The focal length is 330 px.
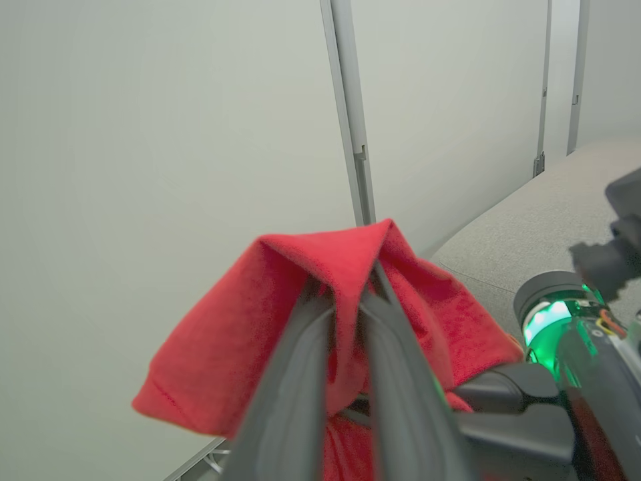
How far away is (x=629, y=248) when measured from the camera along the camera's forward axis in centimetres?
7.1

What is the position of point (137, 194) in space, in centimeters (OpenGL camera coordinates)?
(-25.2, 6.5, -47.9)

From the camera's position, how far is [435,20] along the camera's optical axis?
77.0 centimetres

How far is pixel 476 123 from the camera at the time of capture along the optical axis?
3.273 feet

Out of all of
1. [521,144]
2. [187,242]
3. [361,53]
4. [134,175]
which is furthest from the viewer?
[521,144]

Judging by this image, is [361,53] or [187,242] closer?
[187,242]

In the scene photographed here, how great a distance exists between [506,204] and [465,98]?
17.28 inches

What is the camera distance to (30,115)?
0.393 meters

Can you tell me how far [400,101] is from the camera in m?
0.765

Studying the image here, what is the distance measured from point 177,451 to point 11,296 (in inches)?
14.82

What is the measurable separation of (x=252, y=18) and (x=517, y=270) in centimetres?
56.5

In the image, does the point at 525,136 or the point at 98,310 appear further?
the point at 525,136

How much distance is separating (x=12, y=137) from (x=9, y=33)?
0.370ft

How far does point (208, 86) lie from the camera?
1.643 feet

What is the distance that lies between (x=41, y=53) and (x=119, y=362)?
16.30 inches

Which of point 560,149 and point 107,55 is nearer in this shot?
point 107,55

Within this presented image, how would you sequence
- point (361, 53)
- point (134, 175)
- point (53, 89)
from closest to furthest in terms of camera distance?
point (53, 89) → point (134, 175) → point (361, 53)

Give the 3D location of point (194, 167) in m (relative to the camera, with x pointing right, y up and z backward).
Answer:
(-0.190, 0.112, -0.516)

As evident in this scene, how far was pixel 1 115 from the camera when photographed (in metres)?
0.377

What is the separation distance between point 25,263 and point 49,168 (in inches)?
4.70

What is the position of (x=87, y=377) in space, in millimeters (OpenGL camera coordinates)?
(-327, -194, -492)

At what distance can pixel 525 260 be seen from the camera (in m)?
0.465

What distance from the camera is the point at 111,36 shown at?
16.45 inches
